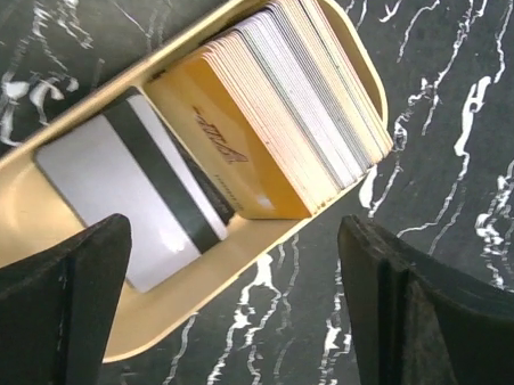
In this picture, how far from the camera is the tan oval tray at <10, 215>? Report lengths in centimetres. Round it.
20 cm
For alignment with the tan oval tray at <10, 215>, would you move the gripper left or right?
left
